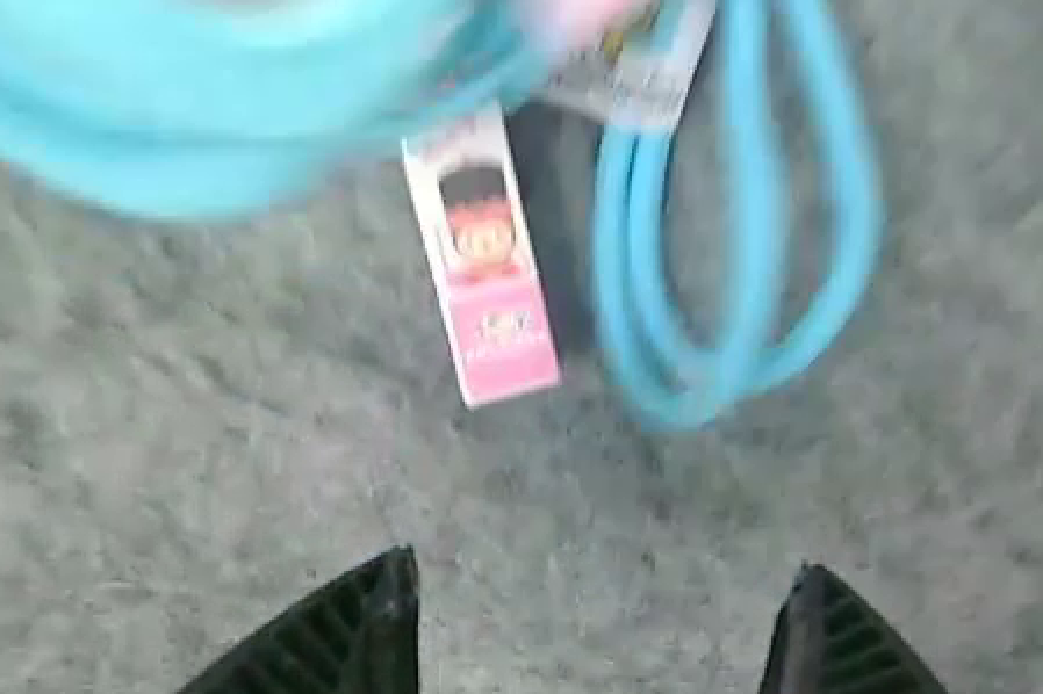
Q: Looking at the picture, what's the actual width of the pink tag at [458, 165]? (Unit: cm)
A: 1.6 centimetres
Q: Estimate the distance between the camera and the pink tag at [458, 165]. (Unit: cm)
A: 16.3 centimetres
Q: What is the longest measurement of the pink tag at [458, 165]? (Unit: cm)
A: 4.4 centimetres
